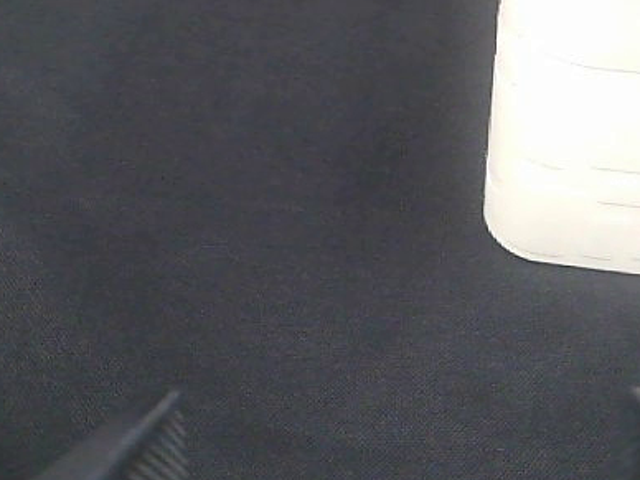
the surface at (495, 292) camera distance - 419 mm.
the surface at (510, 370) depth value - 391 mm.
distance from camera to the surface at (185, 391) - 390 mm.
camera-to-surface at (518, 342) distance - 400 mm.
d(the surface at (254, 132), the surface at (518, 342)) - 202 mm.
